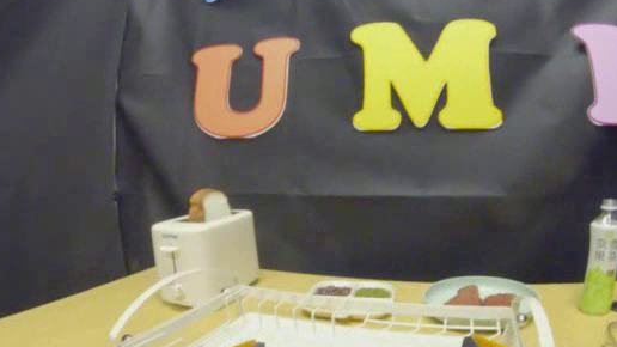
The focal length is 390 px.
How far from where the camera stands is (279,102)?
3.156 feet

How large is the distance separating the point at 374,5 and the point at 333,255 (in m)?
0.735

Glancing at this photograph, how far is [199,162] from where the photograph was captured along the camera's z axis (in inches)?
40.46

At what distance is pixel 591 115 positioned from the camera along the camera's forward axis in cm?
71.7

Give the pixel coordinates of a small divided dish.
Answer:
[350, 293]

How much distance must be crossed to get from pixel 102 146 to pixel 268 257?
0.623 meters

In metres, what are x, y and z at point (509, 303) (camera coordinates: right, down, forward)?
(0.333, 0.250, 0.549)

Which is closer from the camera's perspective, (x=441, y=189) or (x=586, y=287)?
(x=586, y=287)

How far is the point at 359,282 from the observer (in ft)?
2.388

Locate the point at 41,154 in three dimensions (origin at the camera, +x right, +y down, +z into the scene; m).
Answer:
(-0.732, -0.069, 0.855)

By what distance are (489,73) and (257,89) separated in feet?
1.899

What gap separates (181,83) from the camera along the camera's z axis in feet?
3.394

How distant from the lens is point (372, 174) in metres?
0.893

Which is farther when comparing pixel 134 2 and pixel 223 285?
pixel 134 2

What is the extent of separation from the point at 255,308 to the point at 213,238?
155mm

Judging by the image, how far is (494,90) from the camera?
0.808 m

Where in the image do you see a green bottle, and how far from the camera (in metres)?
(602, 257), 0.465 metres

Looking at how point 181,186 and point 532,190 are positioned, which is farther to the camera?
point 181,186

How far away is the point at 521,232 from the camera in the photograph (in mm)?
777

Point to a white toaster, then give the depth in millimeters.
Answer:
[203, 250], 605 millimeters
